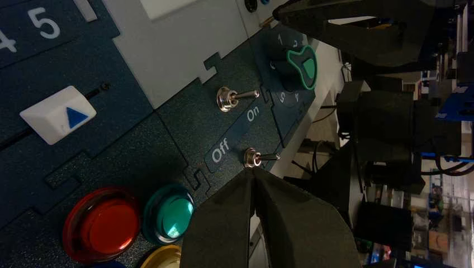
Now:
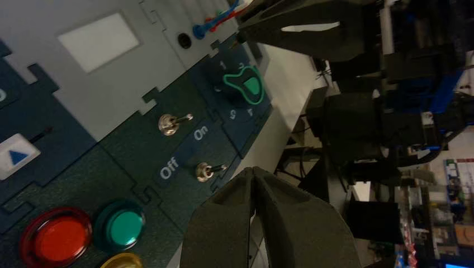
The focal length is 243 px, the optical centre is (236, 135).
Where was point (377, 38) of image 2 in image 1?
moved
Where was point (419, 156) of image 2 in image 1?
[445, 167]
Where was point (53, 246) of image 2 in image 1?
[103, 235]
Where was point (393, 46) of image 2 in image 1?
moved
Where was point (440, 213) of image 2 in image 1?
[418, 218]
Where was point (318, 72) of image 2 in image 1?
[342, 65]
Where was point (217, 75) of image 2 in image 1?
[273, 50]
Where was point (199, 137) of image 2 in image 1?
[251, 118]
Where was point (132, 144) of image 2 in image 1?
[188, 117]
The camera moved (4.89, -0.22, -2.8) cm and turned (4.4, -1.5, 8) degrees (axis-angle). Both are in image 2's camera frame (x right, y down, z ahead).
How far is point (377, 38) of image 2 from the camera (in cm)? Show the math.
Same point in image 1: it moved, so can't triangulate
Depth ≈ 13.9 cm
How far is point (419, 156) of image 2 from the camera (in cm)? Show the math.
Same point in image 1: (445, 167)
Lens distortion: small
With the camera's turn undone = (445, 167) rotated by (-4.4, 1.5, -8) degrees = (462, 156)
Shift in x = 462 - 419 = 43 px
Pixels from centre = 462 - 236 = 226 px
Depth = (focal length * move right - pixels from centre * move ahead) / shift = (243 * 4.89 - 226 * (-2.8)) / 43 = (1188.27 - (-632.8)) / 43 = 1821.07 / 43 = 42.4 cm
